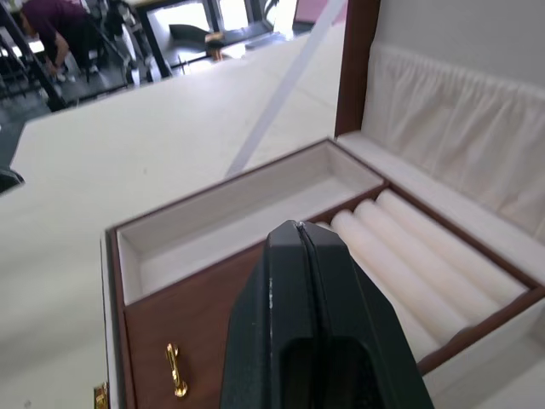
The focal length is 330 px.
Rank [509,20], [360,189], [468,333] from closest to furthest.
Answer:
1. [468,333]
2. [509,20]
3. [360,189]

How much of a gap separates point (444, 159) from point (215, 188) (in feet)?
0.449

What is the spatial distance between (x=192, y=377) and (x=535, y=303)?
0.129 m

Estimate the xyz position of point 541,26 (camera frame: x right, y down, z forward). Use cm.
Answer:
(10.4, -6.9, 12.7)

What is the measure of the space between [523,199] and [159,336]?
0.167 m

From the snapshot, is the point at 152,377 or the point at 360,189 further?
the point at 360,189

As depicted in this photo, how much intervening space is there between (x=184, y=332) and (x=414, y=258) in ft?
0.341

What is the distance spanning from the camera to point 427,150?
0.186 meters

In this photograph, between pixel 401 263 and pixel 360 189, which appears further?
pixel 360 189

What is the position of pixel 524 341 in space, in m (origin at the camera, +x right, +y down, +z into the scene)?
(0.105, 0.057, 0.137)

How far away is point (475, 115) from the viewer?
0.514ft

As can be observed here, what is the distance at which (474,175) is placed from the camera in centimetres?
16.3

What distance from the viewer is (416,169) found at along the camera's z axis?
0.642 ft

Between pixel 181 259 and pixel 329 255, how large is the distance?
16.0cm

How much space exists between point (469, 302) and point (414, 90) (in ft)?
0.387

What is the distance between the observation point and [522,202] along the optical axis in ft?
0.477

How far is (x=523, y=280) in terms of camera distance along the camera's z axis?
0.128 m

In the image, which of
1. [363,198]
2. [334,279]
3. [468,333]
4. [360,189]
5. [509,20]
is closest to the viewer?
[334,279]

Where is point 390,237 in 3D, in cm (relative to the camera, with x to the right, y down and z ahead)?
(5.7, 1.6, 15.9)

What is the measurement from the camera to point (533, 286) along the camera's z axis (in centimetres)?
12.5

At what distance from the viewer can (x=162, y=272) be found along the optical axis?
0.205 m

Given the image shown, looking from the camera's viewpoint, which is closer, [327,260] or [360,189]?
[327,260]

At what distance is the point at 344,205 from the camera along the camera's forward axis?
0.581ft
